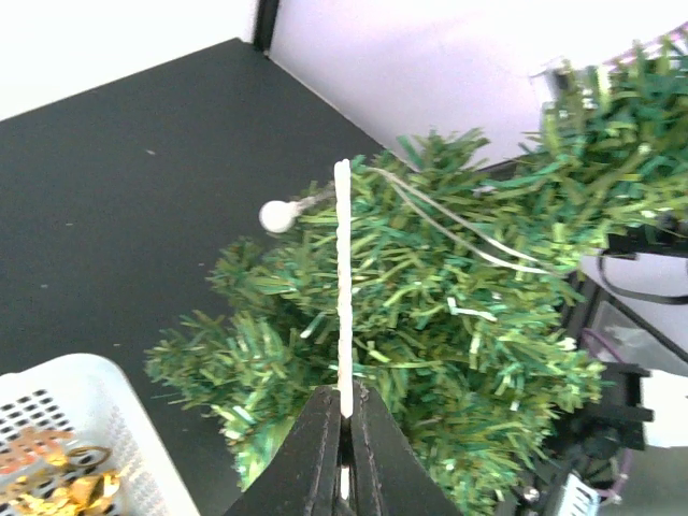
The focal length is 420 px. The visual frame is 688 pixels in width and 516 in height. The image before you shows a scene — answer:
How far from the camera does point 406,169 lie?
168 mm

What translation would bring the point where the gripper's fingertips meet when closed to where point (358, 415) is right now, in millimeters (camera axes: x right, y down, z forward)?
(2, -5, -20)

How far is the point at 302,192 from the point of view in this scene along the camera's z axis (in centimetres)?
62.4

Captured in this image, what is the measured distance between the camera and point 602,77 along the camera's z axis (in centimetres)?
10.6

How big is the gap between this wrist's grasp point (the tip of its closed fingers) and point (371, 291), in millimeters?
82

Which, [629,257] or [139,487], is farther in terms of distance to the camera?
[139,487]

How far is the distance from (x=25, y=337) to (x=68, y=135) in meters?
0.28

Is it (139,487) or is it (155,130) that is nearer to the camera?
(139,487)

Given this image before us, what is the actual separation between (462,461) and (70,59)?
0.66m

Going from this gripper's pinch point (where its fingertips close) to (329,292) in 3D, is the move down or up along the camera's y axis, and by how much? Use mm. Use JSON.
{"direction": "up", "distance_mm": 20}

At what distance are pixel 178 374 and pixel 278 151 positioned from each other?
1.595ft

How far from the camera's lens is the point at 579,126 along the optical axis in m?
0.11

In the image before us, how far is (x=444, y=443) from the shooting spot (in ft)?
0.57

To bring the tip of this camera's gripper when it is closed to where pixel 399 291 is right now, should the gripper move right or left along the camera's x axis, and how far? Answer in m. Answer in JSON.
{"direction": "right", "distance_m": 0.021}

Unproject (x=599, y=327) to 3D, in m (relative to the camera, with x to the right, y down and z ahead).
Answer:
(0.408, 0.106, 0.674)

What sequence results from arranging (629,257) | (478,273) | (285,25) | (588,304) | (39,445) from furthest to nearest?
(285,25) → (588,304) → (39,445) → (629,257) → (478,273)

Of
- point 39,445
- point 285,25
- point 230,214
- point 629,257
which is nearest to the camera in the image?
point 629,257

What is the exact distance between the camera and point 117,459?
363mm

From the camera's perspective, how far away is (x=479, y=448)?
169 millimetres

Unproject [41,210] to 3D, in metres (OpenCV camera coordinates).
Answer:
(-0.355, -0.060, 0.487)

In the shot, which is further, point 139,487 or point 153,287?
point 153,287

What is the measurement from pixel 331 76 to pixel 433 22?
0.754 feet

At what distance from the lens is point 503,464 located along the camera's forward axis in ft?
0.63

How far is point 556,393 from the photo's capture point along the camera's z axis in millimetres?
187

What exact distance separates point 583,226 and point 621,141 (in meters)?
0.03

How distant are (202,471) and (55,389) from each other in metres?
0.16

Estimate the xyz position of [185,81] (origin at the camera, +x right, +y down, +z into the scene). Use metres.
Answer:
(-0.257, -0.289, 0.672)
